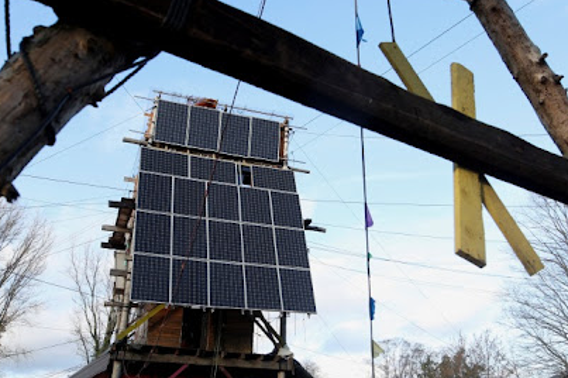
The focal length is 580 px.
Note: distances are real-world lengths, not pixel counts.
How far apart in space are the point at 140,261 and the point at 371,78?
32.5ft

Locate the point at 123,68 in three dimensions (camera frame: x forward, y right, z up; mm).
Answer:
(2370, -624, 463)

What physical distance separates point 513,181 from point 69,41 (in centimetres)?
234

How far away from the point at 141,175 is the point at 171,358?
167 inches

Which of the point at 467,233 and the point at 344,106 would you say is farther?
the point at 467,233

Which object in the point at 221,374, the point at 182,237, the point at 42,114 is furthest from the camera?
the point at 221,374

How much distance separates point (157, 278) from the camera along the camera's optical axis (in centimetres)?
1165

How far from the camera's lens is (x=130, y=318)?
14306mm

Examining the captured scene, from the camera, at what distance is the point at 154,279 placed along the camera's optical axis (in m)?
11.6

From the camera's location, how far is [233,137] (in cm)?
1604

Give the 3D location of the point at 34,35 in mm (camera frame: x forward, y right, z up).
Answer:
(2152, -870, 528)

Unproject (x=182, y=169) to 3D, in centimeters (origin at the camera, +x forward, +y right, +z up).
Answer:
(1458, -248, 43)

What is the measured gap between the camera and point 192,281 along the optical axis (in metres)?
12.0

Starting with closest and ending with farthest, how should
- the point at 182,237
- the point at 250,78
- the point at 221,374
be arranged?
the point at 250,78, the point at 182,237, the point at 221,374

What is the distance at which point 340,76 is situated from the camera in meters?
2.60

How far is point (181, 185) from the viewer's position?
14.1m

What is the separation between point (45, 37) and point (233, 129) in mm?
14096

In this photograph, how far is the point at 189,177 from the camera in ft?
47.4

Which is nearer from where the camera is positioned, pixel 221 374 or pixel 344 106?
pixel 344 106

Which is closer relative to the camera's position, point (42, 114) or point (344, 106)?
point (42, 114)

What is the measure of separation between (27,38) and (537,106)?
10.9ft

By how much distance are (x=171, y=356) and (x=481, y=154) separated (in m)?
11.2

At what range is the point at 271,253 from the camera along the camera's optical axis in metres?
13.4
